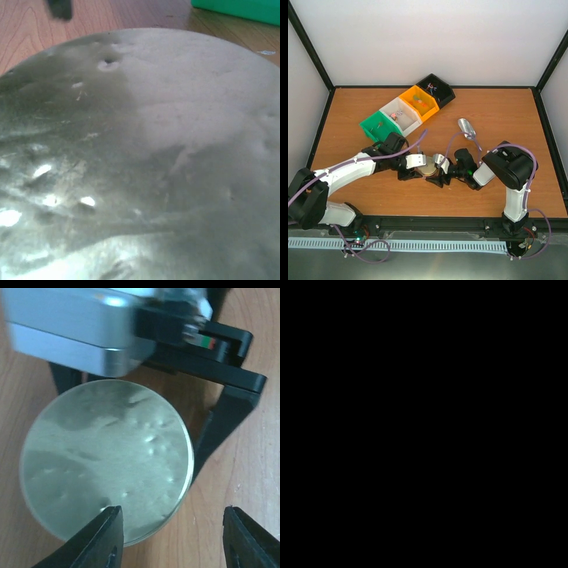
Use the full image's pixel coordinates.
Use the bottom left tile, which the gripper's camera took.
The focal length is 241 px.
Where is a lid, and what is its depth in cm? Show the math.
Location: (104, 472)
Edges: (21, 454), (193, 469)
Size in pixels = sqrt((193 - 21)^2 + (469 - 454)^2) = 173 px
True size: about 8.2 cm
Depth = focal length * true size / size in pixels = 241 * 8.2 / 173 = 11.4 cm
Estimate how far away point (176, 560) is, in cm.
16.3
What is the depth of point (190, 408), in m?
0.20
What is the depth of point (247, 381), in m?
0.12
